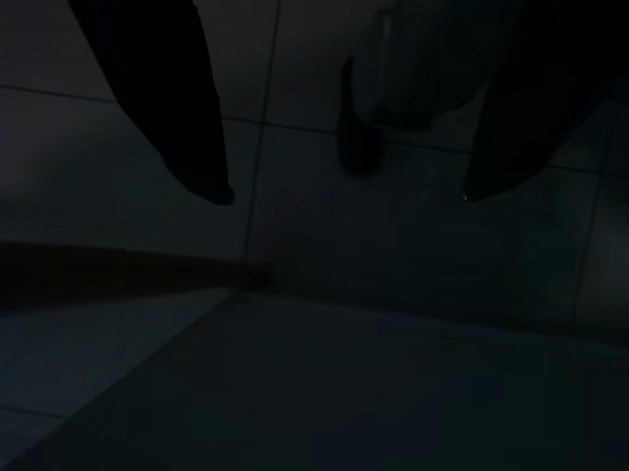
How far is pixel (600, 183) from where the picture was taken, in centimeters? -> 61.3 cm.
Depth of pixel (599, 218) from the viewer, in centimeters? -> 61.8 cm.
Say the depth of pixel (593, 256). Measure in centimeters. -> 62.3 cm.
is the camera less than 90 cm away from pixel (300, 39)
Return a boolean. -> True
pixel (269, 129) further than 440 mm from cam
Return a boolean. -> True
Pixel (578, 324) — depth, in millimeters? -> 633 mm.
